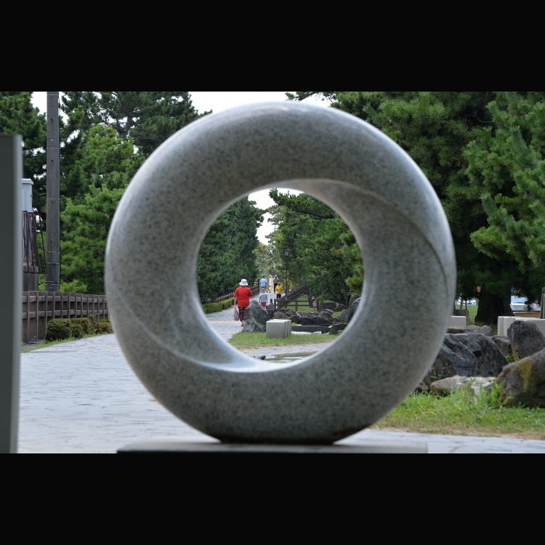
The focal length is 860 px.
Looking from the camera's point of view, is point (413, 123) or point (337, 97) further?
point (337, 97)

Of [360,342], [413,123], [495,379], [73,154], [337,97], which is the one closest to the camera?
[360,342]

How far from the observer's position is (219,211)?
22.5ft

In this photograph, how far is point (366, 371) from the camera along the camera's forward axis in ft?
21.4

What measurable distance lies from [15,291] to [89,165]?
33715mm

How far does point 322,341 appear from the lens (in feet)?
77.7

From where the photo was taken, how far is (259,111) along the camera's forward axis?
21.9ft

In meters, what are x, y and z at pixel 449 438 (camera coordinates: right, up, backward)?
(1.90, -1.79, -9.29)

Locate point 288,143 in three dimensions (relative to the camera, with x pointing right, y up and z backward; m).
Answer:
(0.12, 0.98, -6.59)

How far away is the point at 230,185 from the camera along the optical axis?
263 inches

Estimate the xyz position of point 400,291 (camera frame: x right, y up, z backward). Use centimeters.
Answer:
(98, -15, -659)

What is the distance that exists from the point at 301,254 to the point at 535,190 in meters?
36.0

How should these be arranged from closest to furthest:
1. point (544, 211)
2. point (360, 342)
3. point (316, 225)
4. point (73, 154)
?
point (360, 342), point (544, 211), point (73, 154), point (316, 225)

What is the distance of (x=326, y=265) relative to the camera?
42.2 m

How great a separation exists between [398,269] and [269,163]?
1.27 metres

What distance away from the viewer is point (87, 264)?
3647 cm

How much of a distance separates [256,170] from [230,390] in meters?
1.70

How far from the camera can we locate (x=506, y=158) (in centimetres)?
2238

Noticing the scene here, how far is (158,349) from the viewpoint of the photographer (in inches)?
260

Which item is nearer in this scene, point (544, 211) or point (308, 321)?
point (544, 211)

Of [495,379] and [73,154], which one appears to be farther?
[73,154]

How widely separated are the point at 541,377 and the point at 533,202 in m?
9.04

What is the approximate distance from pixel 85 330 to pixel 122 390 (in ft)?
45.2
